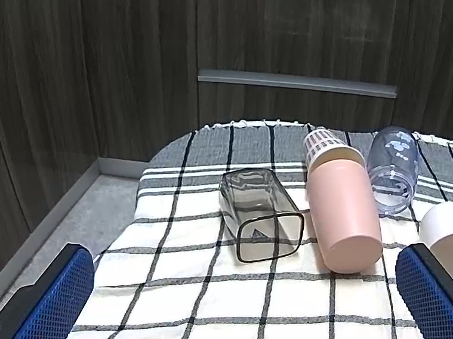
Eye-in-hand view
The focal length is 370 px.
Operator: For an arm entering from the right edge of the camera's view, which of the matte pink cup at (346, 223) or the white cup at (449, 232) is first in line?
Robot: the white cup
Operator: If you flipped this picture across its horizontal axis, on which side of the white cup at (449, 232) would the matte pink cup at (346, 223) be: right or left?
Robot: left
